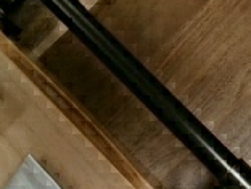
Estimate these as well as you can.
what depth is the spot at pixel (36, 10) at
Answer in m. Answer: I'd estimate 0.46 m.
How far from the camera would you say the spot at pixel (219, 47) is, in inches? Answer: About 17 in.
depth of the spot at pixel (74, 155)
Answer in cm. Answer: 42 cm from the camera.
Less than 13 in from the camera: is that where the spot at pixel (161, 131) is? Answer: Nope.
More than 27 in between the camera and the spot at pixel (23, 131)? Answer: Nope.
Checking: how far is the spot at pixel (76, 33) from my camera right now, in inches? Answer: 15 in from the camera.
